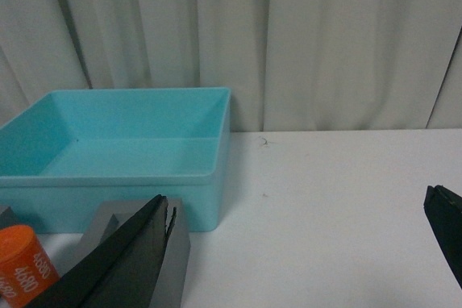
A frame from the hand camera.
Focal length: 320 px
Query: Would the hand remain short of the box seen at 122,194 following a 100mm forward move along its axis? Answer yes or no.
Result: yes
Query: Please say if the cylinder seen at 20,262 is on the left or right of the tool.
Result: Left, I think.
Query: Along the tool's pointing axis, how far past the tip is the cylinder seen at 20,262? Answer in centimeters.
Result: The cylinder seen at 20,262 is 11.7cm ahead.
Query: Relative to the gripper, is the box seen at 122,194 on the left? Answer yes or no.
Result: yes
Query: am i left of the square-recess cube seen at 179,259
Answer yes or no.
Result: no
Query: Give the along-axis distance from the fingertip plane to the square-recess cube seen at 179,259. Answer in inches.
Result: About 5.7in, forward only.
